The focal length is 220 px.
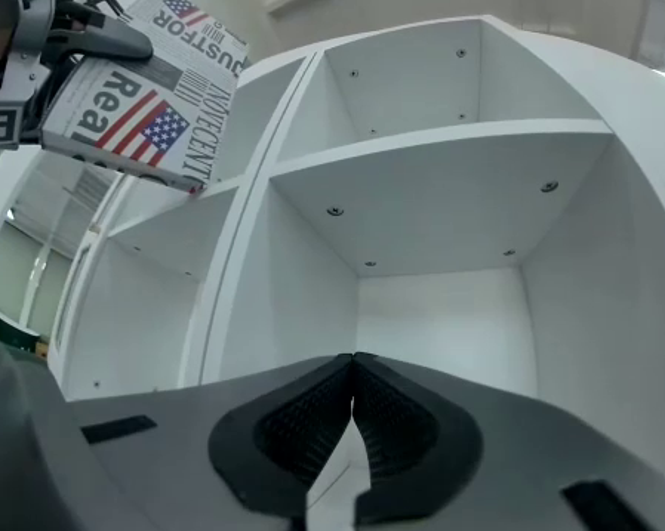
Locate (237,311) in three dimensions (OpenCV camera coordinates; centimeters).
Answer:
(-5.8, 2.9, 13.5)

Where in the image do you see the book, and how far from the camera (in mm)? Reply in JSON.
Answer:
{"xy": [163, 102], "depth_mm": 165}

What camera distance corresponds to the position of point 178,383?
45.2cm

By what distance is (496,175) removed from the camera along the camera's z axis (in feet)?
0.426

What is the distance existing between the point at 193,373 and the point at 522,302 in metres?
0.374

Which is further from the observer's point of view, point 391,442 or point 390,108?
point 390,108

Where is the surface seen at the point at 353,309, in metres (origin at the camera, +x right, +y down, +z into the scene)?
(0.030, 0.066, 0.330)

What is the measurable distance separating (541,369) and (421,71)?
490 millimetres

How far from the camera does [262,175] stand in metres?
0.171

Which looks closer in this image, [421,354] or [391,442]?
[391,442]

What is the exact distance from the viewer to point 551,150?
97mm

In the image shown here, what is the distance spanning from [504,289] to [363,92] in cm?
41.3

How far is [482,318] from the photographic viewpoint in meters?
0.273

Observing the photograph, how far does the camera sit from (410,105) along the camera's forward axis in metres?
0.348

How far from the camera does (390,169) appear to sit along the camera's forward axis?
0.471ft

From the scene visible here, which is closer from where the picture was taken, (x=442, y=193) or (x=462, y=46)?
(x=442, y=193)

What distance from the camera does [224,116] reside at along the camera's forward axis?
0.732 feet

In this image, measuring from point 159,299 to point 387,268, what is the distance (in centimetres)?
48.3
